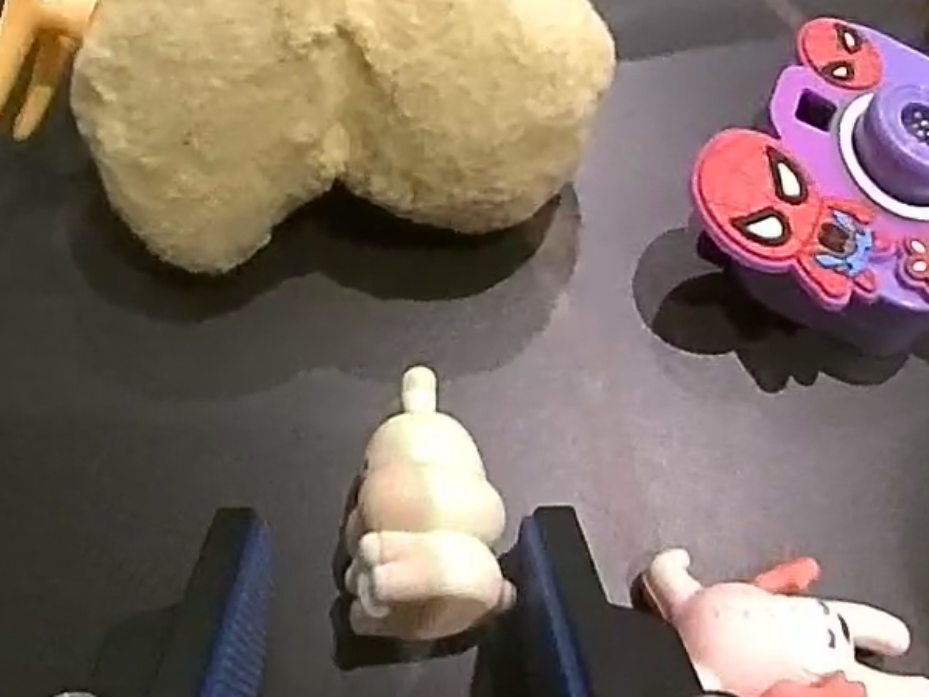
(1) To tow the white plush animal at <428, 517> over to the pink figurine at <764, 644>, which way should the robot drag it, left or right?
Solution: right
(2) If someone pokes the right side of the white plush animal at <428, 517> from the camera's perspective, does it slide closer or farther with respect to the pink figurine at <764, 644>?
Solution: farther
